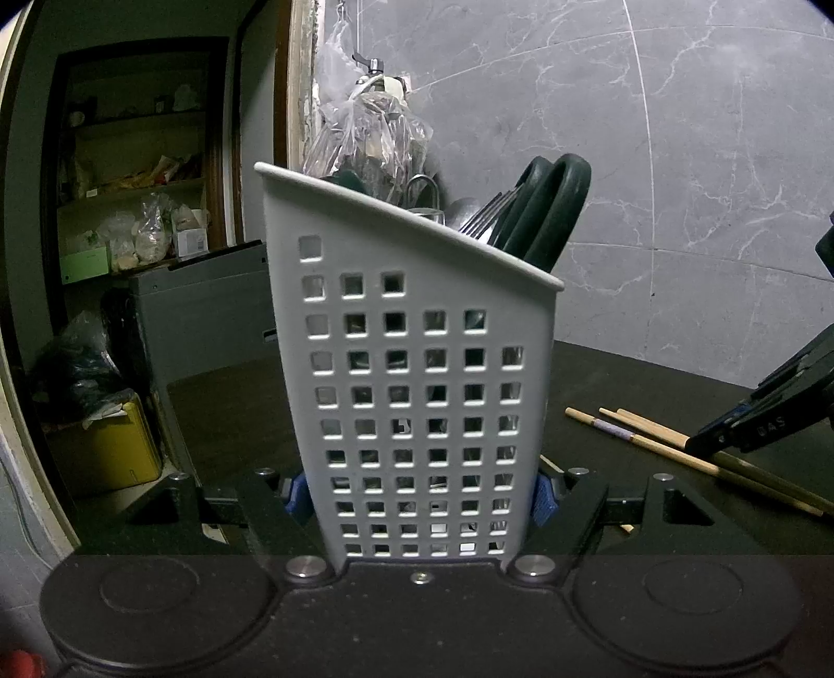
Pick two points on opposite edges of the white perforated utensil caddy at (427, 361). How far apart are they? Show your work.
True size ≈ 6.1 cm
Opposite edges: (283, 366), (549, 358)
Size in pixels = √((549 − 283)² + (366 − 358)²) = 266 px
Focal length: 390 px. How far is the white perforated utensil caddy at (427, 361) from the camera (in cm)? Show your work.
Depth = focal length × true size ÷ size in pixels = 390 × 6.1 ÷ 266 = 8.9 cm
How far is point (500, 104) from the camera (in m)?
0.497
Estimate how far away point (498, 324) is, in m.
0.082
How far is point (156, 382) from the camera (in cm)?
91.2
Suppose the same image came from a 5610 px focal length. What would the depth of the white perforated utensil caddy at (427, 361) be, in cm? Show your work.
Depth = focal length × true size ÷ size in pixels = 5610 × 6.1 ÷ 266 = 128.7 cm
